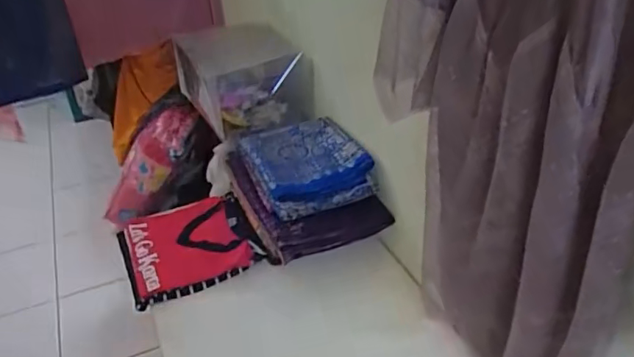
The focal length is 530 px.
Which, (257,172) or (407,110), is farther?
(257,172)

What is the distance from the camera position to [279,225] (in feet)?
3.49

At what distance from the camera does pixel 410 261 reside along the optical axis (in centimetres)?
108.9

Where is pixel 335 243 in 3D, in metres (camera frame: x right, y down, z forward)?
(0.038, 0.133, 1.092)

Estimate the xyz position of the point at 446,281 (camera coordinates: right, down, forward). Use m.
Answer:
(0.202, 0.161, 0.839)

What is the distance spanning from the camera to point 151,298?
1081 mm

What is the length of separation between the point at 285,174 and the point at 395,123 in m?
0.38

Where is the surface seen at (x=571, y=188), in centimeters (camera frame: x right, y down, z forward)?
(27.1, 1.0, 56.9)

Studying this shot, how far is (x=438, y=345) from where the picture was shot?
0.91 m

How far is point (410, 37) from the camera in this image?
708mm

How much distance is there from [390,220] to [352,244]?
92 millimetres

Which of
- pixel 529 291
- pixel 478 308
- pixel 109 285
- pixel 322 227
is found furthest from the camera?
pixel 109 285

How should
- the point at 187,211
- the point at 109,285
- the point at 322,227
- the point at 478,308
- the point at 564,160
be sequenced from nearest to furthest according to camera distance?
the point at 564,160 → the point at 478,308 → the point at 322,227 → the point at 187,211 → the point at 109,285

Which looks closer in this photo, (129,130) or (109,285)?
(109,285)

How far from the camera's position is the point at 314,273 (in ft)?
3.64

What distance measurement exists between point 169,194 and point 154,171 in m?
0.12

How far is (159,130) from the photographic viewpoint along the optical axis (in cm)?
231.6

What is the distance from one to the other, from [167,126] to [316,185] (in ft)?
4.58

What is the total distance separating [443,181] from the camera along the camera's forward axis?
31.70 inches

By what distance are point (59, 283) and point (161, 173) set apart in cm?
66.9

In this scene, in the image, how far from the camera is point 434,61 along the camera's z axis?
0.72 m

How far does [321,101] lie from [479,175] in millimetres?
765
